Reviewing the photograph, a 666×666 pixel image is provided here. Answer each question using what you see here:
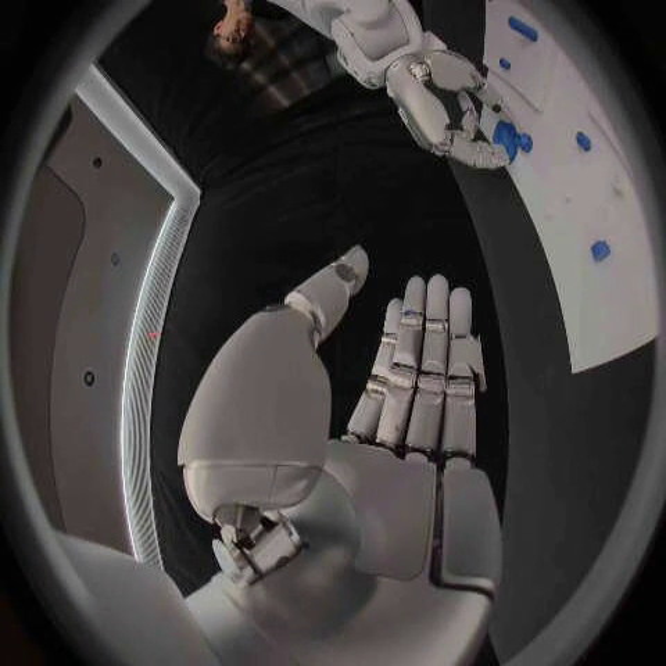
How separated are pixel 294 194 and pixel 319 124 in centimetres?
58.7

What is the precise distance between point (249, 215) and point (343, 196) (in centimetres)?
52.5

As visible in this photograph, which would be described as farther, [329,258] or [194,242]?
[194,242]

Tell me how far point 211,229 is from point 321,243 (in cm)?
78.7

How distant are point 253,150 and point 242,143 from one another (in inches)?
3.85

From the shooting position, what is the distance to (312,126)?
3.221 feet

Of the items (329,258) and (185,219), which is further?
(185,219)

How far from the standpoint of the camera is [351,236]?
0.694 meters

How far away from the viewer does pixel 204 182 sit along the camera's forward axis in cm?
109.0

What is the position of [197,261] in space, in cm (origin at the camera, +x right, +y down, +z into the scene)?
(-81.4, -33.7, 90.1)

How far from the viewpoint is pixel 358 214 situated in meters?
0.713

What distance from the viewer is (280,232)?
0.795m

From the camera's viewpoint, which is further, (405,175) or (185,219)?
(185,219)

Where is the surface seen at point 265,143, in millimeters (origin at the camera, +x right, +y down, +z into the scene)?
(-502, -1079, 1026)

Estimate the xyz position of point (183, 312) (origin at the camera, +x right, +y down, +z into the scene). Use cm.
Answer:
(-81.5, -8.7, 81.1)

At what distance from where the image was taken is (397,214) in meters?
0.659

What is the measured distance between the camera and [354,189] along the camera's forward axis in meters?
0.755

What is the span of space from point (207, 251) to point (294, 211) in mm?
561

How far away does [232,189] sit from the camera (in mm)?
1030

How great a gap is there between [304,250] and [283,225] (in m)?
0.188

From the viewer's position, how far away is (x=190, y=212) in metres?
1.038
